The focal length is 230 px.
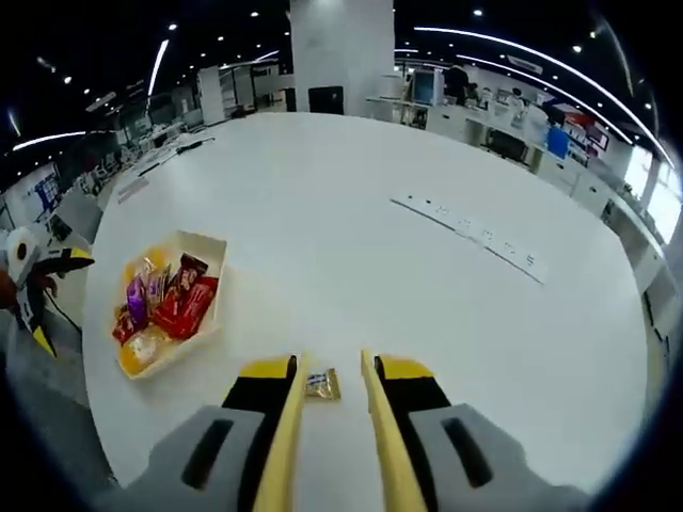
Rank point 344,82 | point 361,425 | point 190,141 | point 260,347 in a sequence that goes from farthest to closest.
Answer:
point 344,82 → point 190,141 → point 260,347 → point 361,425

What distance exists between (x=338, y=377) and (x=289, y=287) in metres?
0.112

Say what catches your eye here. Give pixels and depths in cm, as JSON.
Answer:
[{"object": "candy", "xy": [321, 384], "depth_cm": 16.0}, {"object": "tray", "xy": [212, 251], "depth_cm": 26.0}, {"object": "bench", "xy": [427, 277], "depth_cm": 24.4}]

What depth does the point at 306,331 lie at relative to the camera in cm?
20.4

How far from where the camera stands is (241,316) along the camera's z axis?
21.6 centimetres

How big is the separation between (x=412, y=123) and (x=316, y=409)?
3.679 m

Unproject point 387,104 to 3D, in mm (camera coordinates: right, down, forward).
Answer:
(702, -2182, 2575)

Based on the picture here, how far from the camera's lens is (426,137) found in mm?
704

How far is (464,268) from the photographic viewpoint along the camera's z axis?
25.2cm

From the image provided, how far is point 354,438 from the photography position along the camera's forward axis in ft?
0.434

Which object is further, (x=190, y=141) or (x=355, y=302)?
(x=190, y=141)

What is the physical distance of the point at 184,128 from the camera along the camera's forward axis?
3727mm

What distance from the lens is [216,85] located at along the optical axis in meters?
4.033

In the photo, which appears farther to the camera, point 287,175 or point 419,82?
point 419,82

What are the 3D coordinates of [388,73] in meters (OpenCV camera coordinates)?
(0.721, -2.635, 2.324)

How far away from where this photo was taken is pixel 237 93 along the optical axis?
447.0 centimetres

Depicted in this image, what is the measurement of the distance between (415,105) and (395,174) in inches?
79.24

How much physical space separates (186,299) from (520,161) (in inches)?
129.88
